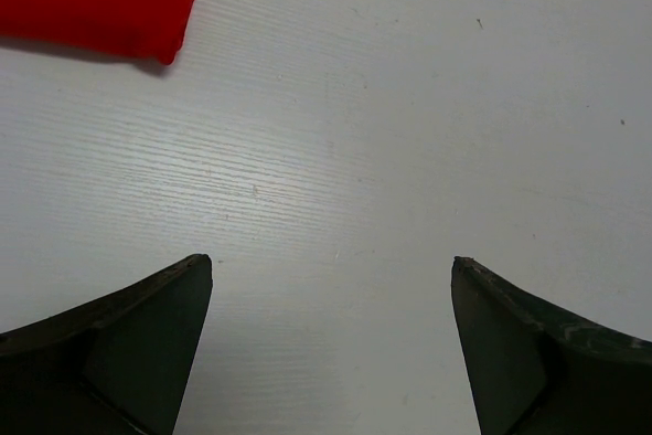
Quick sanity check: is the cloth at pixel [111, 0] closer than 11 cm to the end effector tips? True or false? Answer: False
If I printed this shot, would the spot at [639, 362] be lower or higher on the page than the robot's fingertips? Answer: Lower
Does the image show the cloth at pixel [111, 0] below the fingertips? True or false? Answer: False
